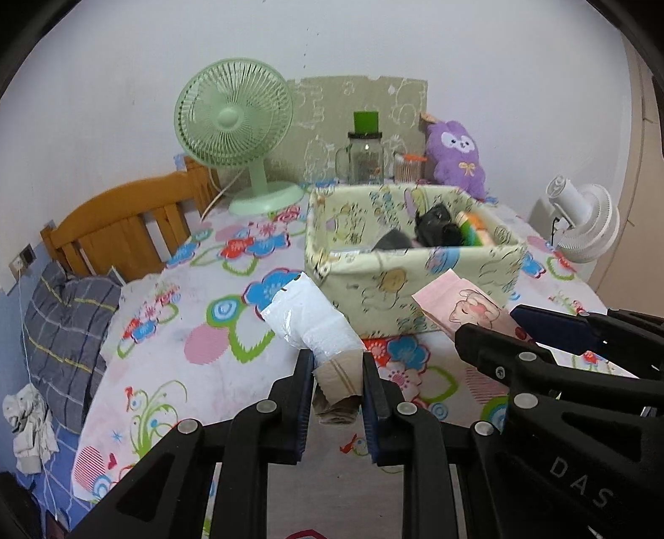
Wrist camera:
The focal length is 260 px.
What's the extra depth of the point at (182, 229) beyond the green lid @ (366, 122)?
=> Roughly 8.4 inches farther from the camera.
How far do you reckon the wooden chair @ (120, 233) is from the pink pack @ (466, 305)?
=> My estimate is 37.4 inches.
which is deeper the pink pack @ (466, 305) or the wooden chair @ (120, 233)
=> The wooden chair, I'd say.
